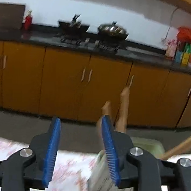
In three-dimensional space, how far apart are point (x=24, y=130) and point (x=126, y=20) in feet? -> 5.3
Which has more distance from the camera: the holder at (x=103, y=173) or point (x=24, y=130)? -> point (x=24, y=130)
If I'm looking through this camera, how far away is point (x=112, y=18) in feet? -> 5.8
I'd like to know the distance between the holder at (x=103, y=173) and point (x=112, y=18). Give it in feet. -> 5.9
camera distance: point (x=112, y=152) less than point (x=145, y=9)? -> Yes.
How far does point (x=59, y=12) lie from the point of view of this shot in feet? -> 5.5
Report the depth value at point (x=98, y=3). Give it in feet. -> 5.5
